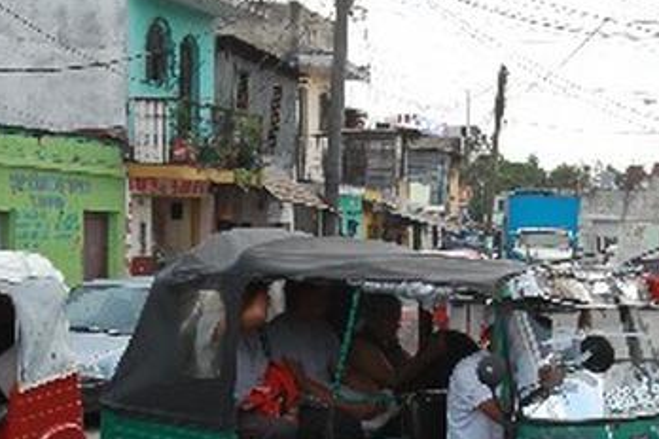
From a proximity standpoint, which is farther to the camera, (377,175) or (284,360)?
(377,175)

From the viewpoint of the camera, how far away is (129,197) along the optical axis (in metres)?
25.2

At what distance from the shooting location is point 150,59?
26.1 meters

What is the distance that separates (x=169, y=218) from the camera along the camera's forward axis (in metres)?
28.0

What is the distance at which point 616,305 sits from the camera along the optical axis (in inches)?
267

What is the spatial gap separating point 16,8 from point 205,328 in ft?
65.0

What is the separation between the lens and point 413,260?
21.9 ft

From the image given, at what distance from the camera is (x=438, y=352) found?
7.22m

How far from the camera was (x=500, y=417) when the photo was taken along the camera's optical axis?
6096 millimetres

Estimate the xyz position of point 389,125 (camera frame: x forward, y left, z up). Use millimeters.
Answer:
(49912, -2303, 3620)

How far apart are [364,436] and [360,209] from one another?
117ft

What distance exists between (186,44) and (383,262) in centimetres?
2160

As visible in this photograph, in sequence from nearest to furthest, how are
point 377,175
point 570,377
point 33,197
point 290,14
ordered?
point 570,377
point 33,197
point 290,14
point 377,175

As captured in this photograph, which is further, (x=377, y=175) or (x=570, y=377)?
(x=377, y=175)

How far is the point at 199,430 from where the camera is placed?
22.9ft

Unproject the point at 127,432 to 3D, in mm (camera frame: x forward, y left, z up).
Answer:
(7497, 1162, -1226)

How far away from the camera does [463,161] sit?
241ft

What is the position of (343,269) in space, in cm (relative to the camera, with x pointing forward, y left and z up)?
(661, -7, -26)

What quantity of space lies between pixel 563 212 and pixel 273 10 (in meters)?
14.9

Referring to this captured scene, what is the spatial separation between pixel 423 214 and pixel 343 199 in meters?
10.8

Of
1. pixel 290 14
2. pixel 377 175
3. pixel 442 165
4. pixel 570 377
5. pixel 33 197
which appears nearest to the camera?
pixel 570 377

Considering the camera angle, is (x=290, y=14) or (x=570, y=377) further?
(x=290, y=14)

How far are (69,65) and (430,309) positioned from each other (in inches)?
762
